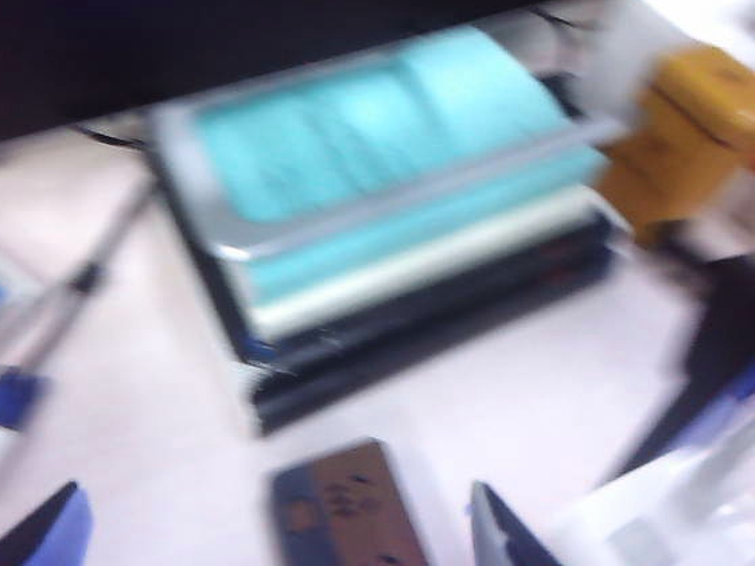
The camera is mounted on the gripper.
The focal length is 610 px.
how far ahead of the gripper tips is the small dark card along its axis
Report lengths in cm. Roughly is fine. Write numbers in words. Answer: Fifteen centimetres
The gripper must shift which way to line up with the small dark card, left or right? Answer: Right
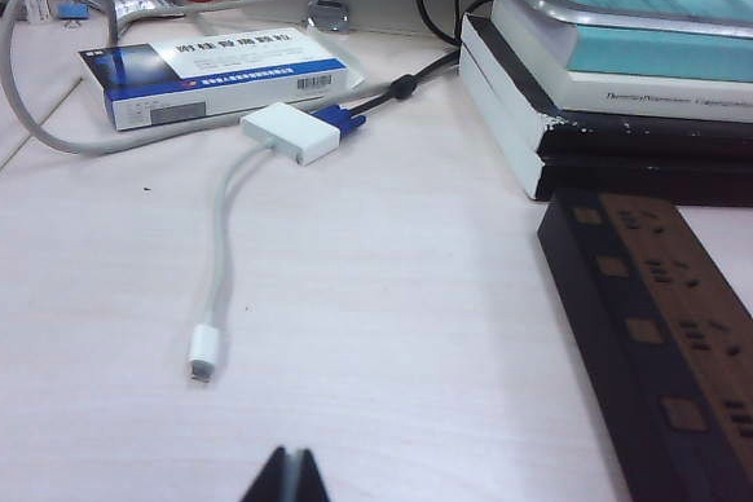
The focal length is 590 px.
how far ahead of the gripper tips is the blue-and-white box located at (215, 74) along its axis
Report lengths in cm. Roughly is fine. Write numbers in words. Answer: Thirty-eight centimetres
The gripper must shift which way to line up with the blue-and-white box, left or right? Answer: Left
